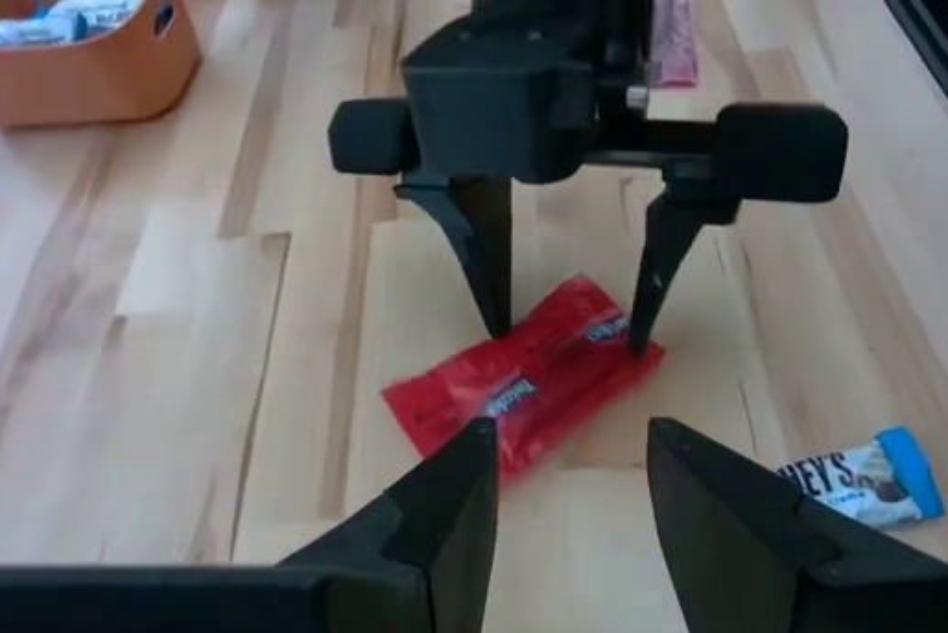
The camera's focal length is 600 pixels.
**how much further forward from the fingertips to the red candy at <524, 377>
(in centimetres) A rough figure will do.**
That'd be 14 cm.

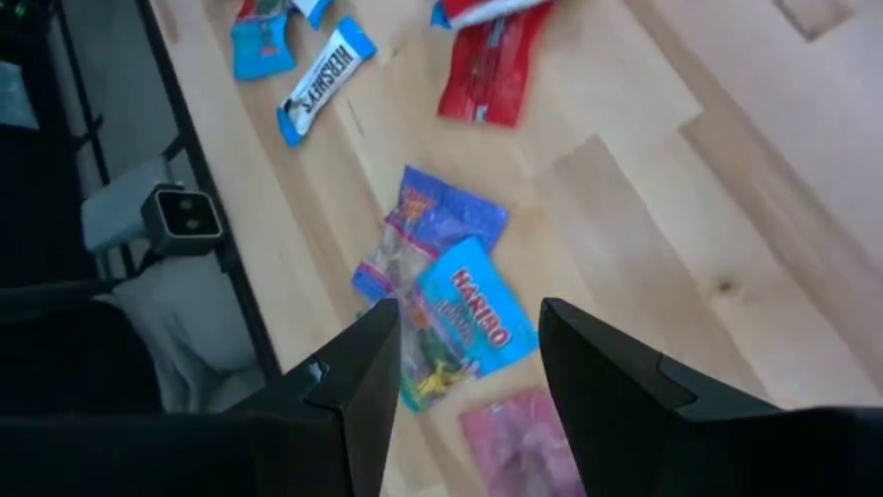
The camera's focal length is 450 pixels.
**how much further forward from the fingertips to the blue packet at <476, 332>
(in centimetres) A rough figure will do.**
That'd be 12 cm.

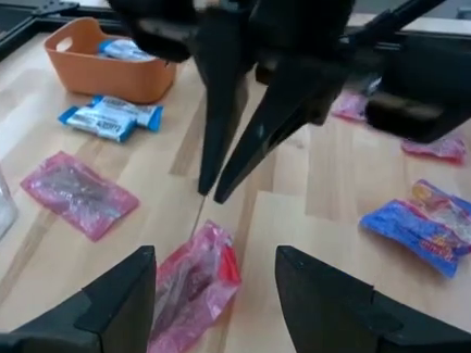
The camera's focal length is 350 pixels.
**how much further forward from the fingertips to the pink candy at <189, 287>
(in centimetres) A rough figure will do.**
That'd be 12 cm.

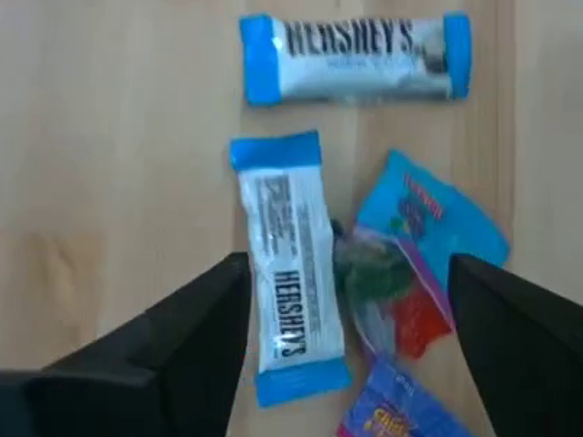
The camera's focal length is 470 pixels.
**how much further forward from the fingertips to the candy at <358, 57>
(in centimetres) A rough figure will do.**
That'd be 8 cm.

